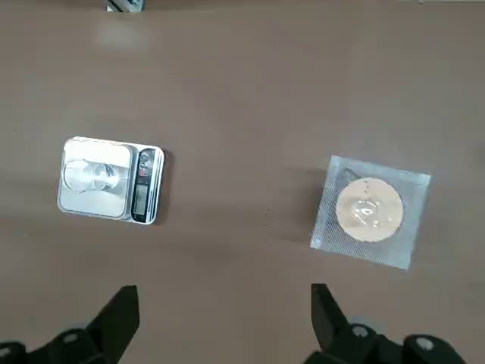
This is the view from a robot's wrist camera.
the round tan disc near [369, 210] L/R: Right
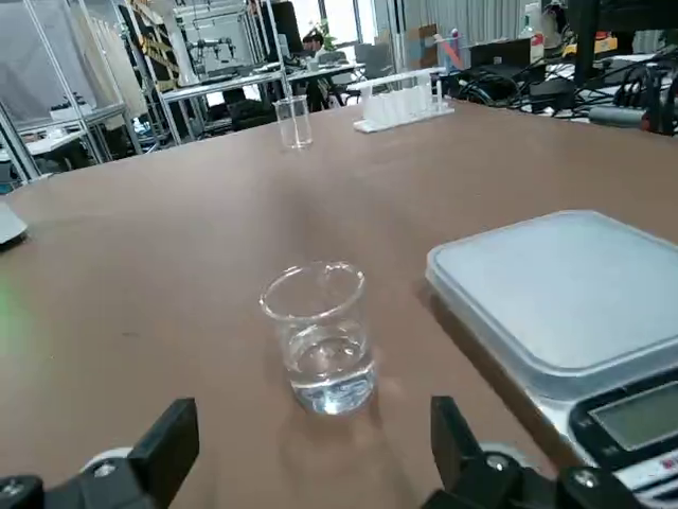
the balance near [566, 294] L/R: Right
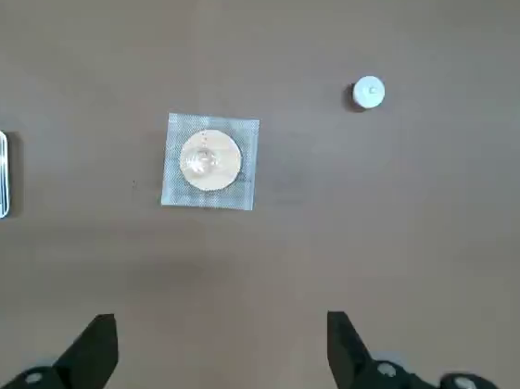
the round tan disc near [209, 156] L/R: Left
